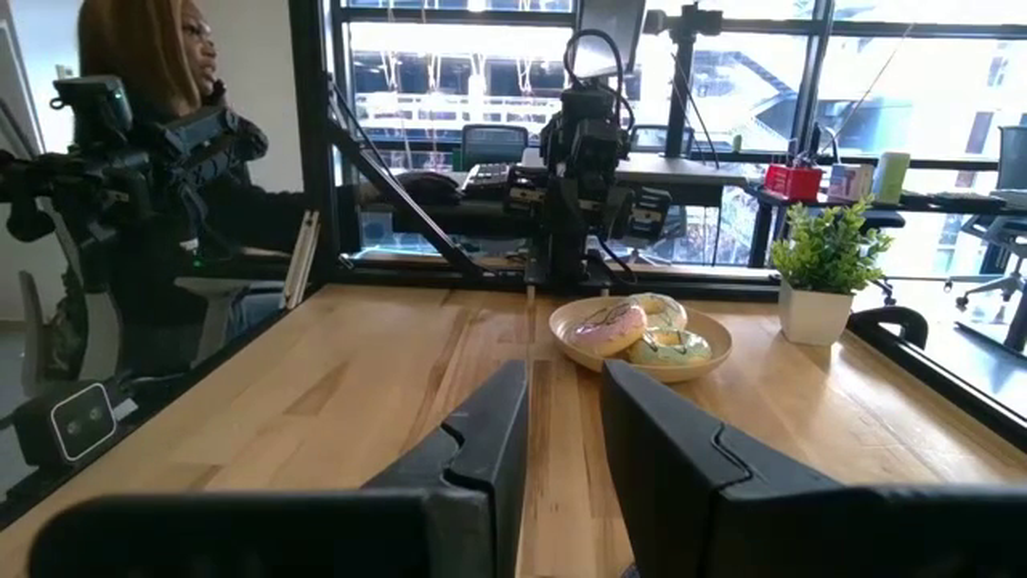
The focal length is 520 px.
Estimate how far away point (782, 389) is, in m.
0.520
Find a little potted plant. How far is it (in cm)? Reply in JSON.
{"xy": [825, 259], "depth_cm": 59.0}
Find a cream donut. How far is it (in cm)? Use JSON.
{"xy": [665, 312], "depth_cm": 60.0}
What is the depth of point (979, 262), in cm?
339.2
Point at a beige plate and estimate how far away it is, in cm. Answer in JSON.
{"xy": [568, 315], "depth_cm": 62.2}
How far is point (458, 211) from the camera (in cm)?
106.1
